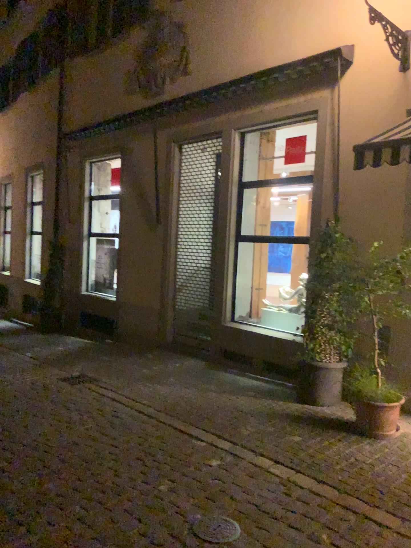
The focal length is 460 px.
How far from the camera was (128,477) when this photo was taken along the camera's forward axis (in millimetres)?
3488

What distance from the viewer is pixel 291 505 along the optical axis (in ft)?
10.5

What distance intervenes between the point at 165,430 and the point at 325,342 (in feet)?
5.81

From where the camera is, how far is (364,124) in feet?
13.7

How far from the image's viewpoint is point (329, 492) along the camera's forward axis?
3375 millimetres

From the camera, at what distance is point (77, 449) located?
393 cm

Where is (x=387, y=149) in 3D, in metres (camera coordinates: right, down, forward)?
(1.57, -1.02, 3.94)

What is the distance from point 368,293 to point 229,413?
6.24ft

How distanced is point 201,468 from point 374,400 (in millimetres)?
1719

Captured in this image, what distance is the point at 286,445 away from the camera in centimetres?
416

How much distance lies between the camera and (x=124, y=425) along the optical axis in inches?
178

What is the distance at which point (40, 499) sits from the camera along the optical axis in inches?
122

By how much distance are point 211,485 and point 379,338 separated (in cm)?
222

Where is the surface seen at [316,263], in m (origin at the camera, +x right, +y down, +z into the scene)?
(1.15, -0.05, 4.70)

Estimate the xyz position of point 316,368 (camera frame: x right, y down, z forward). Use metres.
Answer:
(1.14, 1.02, 4.67)

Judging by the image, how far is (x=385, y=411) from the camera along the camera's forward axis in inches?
168
